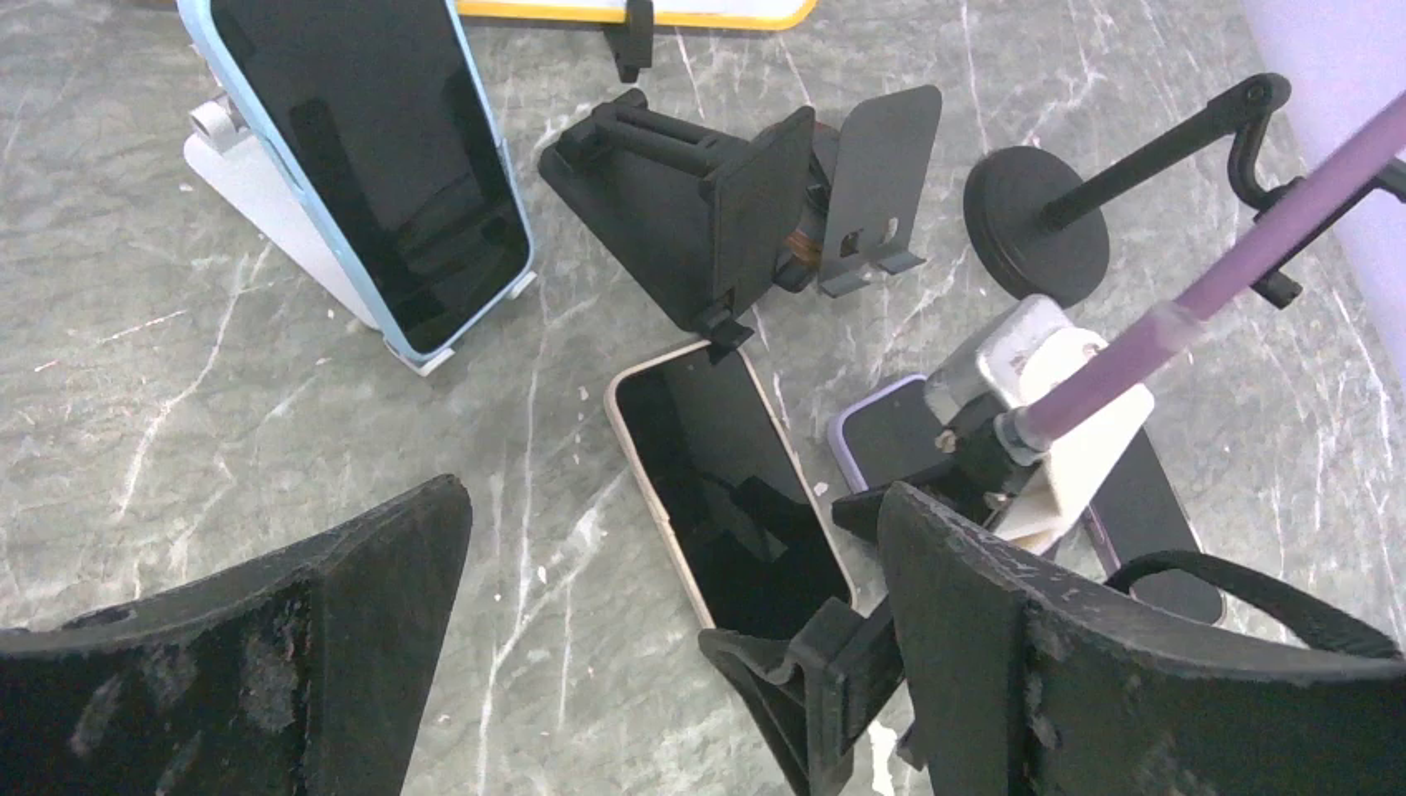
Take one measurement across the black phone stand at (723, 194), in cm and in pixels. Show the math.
Physical span: about 11.0 cm
Opposite edges: (629, 91), (779, 255)
Span in pixels = sqrt((779 - 629)^2 + (255 - 91)^2) = 222 px
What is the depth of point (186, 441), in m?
0.267
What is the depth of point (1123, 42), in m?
0.575
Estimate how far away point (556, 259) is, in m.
0.342
